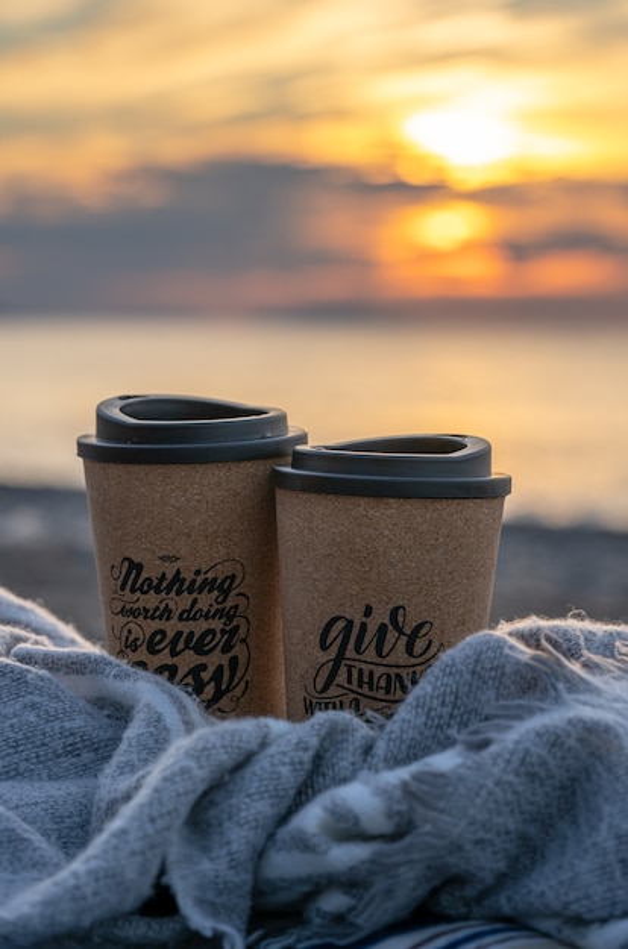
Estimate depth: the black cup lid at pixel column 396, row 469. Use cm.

74.6cm.

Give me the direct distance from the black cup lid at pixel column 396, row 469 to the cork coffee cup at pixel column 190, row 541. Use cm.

9.7cm.

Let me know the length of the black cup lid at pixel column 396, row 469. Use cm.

9.2cm.

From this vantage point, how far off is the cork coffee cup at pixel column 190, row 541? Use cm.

78.4cm.

